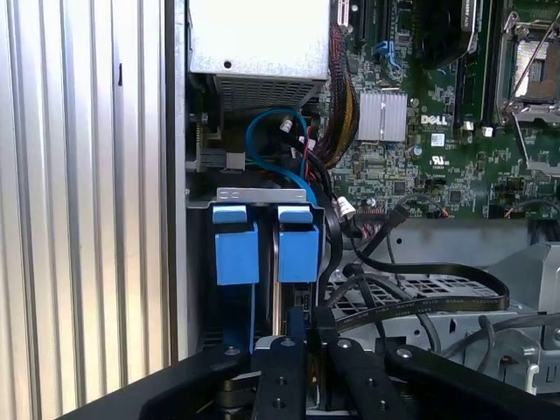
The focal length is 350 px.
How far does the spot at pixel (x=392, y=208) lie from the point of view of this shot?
Around 32.2 cm.
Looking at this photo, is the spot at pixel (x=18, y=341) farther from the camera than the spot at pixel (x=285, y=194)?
Yes.
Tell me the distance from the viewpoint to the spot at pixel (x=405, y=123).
Around 31.4 cm.
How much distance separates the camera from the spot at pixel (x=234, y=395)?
Around 10.1 cm.
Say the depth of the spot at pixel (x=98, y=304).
Around 31.4 cm.
